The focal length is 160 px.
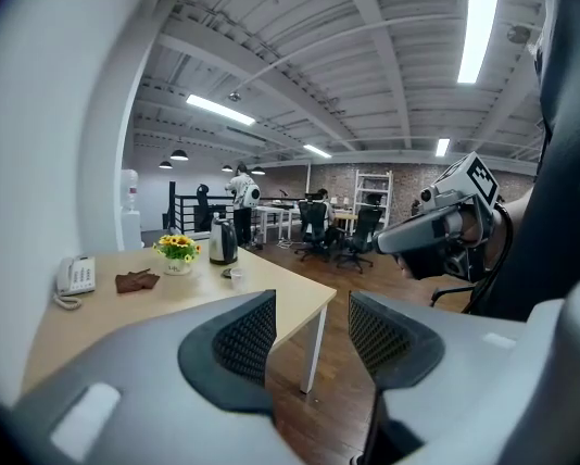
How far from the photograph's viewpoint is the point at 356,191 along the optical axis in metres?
4.625

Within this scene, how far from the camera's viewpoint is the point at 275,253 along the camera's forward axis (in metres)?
3.189

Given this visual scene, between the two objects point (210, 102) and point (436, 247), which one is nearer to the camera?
point (436, 247)

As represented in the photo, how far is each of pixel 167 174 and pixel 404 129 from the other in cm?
676.1

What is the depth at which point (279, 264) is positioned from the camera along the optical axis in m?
2.730

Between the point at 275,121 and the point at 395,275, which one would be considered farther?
the point at 275,121

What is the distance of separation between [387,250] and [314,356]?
814 mm

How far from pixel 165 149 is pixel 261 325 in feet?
22.254

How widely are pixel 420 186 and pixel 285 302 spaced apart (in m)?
5.086

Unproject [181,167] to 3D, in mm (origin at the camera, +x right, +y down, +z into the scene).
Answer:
(-3702, -2088, 4854)

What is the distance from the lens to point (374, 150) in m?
4.142

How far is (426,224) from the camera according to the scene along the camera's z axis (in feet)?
0.457

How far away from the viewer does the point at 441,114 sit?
1.848 metres

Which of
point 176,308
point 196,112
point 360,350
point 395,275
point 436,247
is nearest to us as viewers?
point 360,350

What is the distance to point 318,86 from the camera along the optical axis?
2.089 metres

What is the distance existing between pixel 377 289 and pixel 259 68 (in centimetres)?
332.4

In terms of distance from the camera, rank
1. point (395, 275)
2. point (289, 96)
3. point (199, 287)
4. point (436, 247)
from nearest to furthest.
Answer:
1. point (436, 247)
2. point (199, 287)
3. point (289, 96)
4. point (395, 275)

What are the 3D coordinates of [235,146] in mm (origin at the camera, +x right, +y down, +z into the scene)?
(-1907, -2862, 5010)

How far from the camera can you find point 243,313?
71 mm

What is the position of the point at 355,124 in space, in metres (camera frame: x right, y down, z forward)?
(1.515, -2.555, 3.190)

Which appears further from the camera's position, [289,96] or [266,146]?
[266,146]

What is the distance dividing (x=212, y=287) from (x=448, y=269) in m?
0.715

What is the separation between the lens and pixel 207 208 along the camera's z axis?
2864 millimetres
